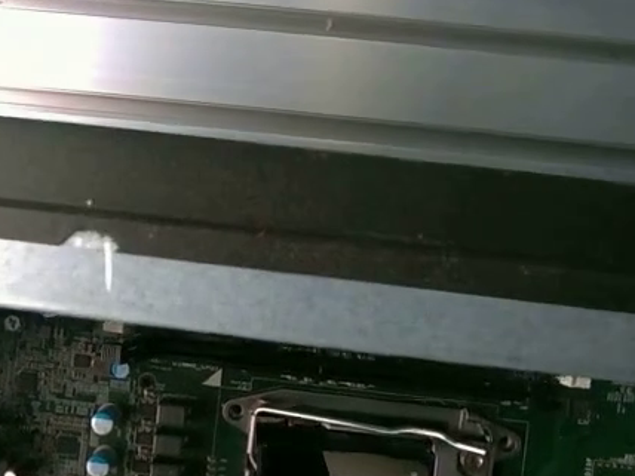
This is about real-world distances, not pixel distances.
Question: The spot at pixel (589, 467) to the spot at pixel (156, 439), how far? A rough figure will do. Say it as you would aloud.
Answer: Fifteen centimetres.

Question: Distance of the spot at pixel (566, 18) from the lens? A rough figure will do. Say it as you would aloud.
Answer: Twenty-four centimetres.

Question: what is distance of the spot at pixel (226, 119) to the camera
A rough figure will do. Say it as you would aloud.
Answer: Twenty-three centimetres.

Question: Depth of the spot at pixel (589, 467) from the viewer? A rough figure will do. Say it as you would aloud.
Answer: Twenty-two centimetres.

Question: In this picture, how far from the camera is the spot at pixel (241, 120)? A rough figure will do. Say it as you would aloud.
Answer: Twenty-three centimetres.

